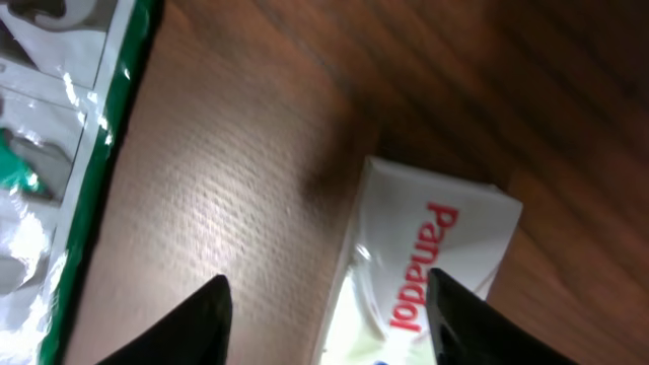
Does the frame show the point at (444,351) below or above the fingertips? Below.
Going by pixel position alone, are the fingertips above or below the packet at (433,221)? Below.
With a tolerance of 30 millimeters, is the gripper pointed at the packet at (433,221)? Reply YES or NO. NO.
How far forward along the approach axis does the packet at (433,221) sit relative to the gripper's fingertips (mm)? Approximately 27 millimeters.
